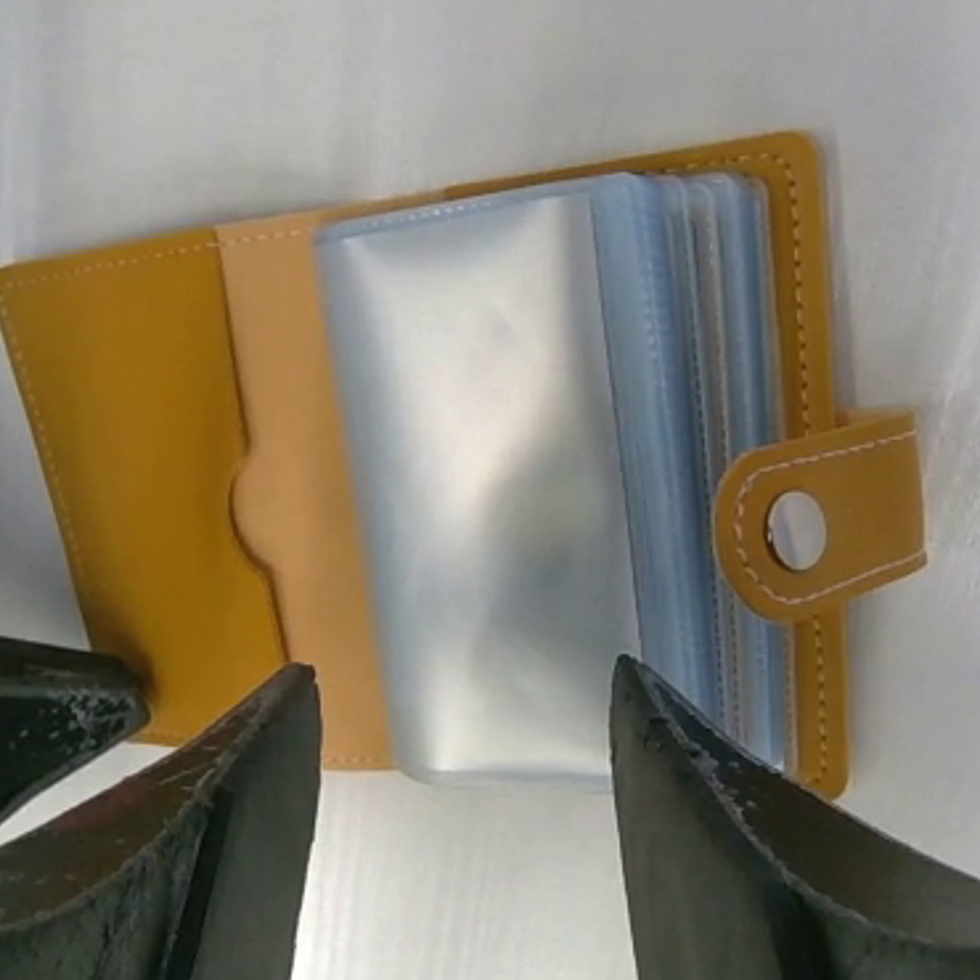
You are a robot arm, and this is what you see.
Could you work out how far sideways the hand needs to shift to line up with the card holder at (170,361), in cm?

left by 6 centimeters

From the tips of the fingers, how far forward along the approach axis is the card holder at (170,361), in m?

0.07 meters

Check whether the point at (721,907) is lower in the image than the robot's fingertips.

yes

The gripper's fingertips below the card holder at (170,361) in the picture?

yes

